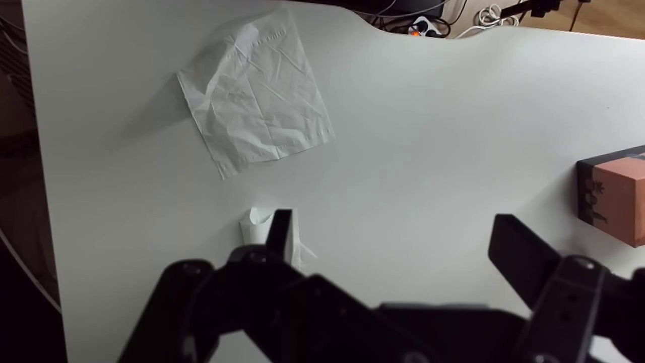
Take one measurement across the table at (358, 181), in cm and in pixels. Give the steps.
Physical size ≈ 92.6 cm
Edges: (46, 181), (573, 181)
Size in the image = 573 − 46 = 527 px
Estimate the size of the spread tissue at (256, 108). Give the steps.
Physical size ≈ 22.0 cm
Edges: (227, 26), (275, 160)
Size in the image = √((275 − 227)² + (160 − 26)²) = 142 px
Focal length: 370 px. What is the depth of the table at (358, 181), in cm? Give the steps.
Distance = focal length × physical size / size in the image = 370 × 92.6 / 527 = 65.0 cm
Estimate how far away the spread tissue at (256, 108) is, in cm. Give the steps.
Distance = focal length × physical size / size in the image = 370 × 22.0 / 142 = 57.3 cm
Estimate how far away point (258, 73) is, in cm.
58.8
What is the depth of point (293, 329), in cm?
9.6
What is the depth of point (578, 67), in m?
0.62
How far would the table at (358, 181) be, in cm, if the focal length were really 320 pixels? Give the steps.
Distance = focal length × physical size / size in the image = 320 × 92.6 / 527 = 56.2 cm
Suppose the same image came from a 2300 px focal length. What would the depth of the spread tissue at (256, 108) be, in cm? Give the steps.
Distance = focal length × physical size / size in the image = 2300 × 22.0 / 142 = 356.3 cm
